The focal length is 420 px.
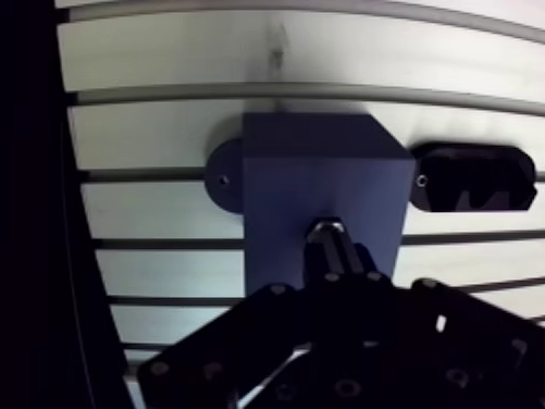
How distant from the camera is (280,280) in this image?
0.198 meters

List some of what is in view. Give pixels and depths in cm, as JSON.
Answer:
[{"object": "blue block", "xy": [312, 163], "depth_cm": 17.2}, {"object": "black holder", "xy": [474, 180], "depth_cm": 22.6}]

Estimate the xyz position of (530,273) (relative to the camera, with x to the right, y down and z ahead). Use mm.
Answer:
(222, 58, 305)

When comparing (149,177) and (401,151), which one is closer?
(401,151)

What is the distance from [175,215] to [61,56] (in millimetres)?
122

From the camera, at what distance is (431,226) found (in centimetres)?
27.5

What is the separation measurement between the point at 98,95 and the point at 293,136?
0.121m

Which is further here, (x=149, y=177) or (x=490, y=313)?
(x=149, y=177)

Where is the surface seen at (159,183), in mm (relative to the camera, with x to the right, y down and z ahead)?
(-69, -13, 248)

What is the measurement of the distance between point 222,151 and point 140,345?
0.602 ft

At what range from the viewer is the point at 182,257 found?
27.3 centimetres

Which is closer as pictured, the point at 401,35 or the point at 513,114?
the point at 401,35

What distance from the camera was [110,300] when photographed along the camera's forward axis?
0.290m

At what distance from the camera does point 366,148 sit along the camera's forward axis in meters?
0.183

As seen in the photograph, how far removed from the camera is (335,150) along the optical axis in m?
0.181

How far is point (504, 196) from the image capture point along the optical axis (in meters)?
0.223

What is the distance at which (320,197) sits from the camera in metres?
0.179

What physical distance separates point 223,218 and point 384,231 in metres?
0.110
